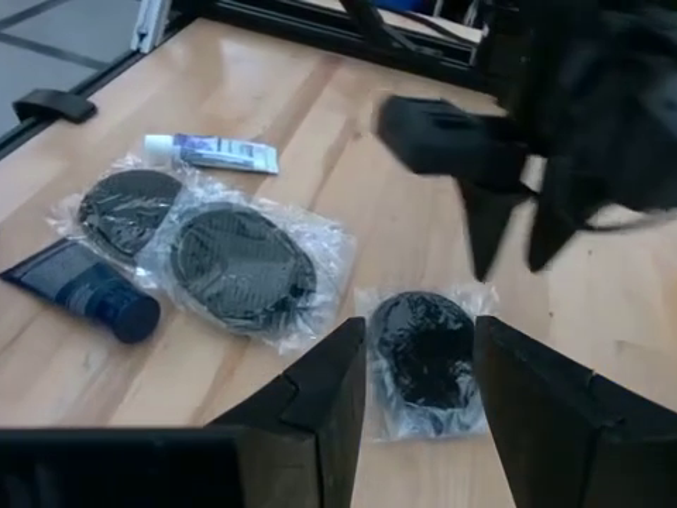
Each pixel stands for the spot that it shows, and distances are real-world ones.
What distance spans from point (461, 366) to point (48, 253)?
265 millimetres

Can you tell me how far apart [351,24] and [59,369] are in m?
0.467

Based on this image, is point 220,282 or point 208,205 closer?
point 220,282

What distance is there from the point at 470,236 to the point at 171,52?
0.403 meters

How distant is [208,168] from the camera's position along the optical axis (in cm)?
37.3

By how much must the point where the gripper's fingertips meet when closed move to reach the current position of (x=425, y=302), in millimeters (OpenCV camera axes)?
(39, 13, 192)

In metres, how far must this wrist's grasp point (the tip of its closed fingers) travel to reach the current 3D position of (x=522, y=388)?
0.035

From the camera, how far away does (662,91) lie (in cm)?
16.4

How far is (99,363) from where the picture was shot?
260mm

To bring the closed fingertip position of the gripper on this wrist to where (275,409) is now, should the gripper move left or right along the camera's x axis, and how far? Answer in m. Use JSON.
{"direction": "left", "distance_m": 0.028}

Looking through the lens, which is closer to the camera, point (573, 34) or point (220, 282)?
point (573, 34)

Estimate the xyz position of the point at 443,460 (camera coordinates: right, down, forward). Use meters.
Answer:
(0.057, 0.111, 0.240)

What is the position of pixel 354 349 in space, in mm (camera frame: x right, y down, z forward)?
(3, 18, 85)

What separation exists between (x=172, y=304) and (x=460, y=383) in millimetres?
182

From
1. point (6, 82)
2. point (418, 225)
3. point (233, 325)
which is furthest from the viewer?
point (6, 82)

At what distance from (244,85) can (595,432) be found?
0.474 metres

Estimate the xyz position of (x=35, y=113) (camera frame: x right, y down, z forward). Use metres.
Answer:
(-0.252, -0.117, 0.400)

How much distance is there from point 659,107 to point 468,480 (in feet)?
0.644

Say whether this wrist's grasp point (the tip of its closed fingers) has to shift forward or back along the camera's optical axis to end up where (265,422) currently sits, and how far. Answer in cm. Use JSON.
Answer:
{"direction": "back", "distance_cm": 4.8}

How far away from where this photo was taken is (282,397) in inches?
2.62

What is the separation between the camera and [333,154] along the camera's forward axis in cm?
40.7

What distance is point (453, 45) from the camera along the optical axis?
0.546 m

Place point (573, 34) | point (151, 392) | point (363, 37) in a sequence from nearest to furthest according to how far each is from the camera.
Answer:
point (573, 34), point (151, 392), point (363, 37)

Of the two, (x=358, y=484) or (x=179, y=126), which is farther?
(x=179, y=126)

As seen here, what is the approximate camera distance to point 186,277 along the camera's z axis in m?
0.277

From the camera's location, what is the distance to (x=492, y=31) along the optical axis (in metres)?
0.479

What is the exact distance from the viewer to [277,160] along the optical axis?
39.3 centimetres
